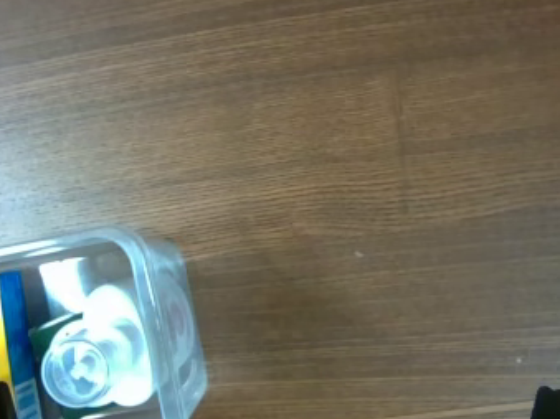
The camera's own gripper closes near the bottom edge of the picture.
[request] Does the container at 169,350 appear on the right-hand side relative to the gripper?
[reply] no
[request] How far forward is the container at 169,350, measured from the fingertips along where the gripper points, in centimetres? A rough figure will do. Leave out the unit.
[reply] 14
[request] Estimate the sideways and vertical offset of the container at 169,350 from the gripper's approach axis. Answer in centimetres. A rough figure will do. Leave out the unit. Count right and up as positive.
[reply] (-6, -10)
